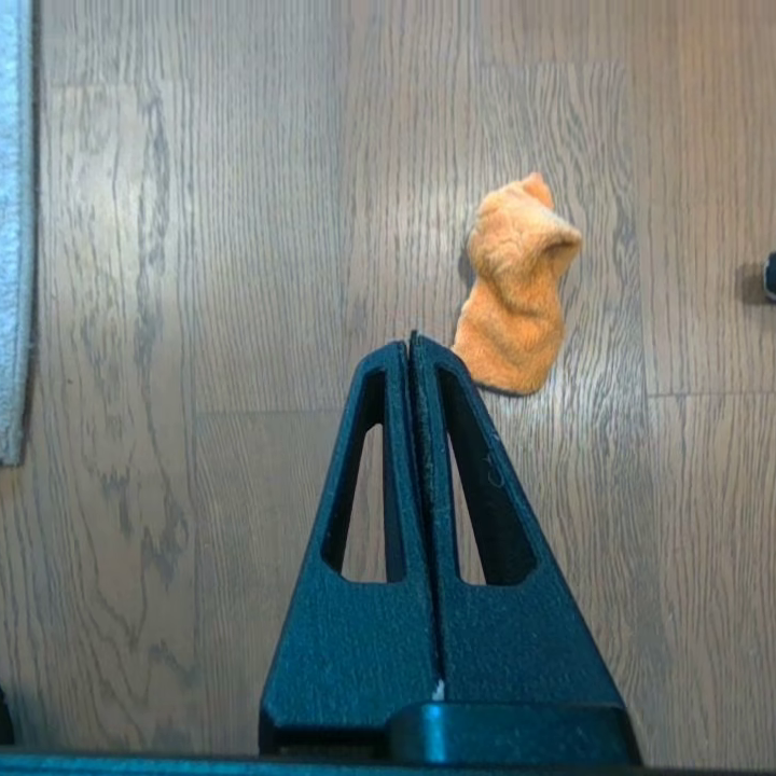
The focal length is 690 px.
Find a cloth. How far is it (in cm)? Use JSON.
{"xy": [525, 240], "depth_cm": 52.1}
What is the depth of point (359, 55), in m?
0.605
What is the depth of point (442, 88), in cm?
60.0
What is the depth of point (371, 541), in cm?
55.4
